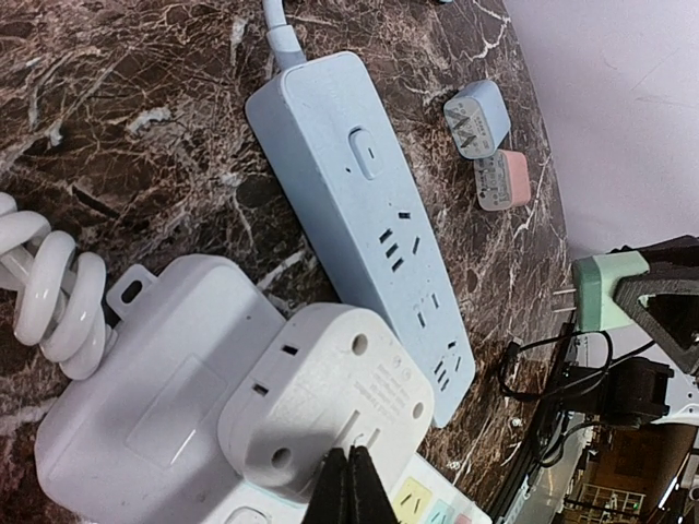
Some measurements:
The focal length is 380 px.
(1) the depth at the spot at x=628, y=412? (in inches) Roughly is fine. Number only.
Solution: 13
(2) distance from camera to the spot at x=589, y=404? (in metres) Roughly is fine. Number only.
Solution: 0.37
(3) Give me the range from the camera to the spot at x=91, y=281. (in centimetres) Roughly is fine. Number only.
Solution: 7
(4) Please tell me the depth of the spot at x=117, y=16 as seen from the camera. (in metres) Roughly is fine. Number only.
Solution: 0.09
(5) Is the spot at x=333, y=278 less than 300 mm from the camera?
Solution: Yes.
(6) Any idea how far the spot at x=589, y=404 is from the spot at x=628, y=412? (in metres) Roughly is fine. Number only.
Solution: 0.06
